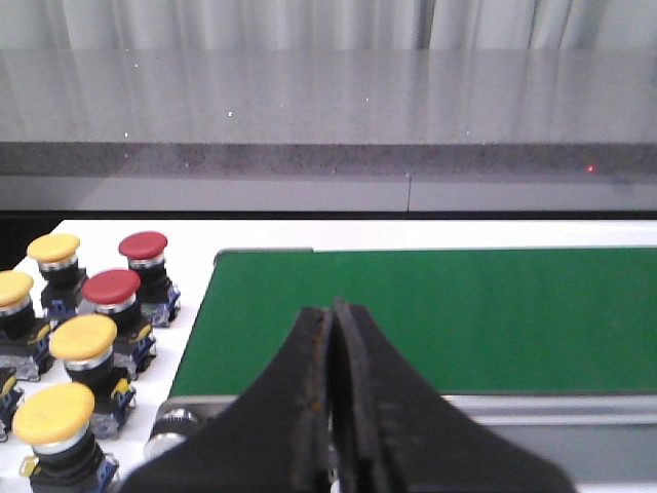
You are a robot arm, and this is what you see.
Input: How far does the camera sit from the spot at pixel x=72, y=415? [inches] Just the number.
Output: 10.2
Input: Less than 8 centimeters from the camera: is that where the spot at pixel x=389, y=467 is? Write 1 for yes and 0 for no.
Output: 1
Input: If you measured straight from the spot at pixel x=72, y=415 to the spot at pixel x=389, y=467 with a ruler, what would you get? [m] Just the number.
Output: 0.251
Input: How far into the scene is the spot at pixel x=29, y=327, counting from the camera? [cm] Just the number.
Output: 37.2
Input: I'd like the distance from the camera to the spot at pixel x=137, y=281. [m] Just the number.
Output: 0.366
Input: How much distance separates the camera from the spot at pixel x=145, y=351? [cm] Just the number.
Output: 38.6
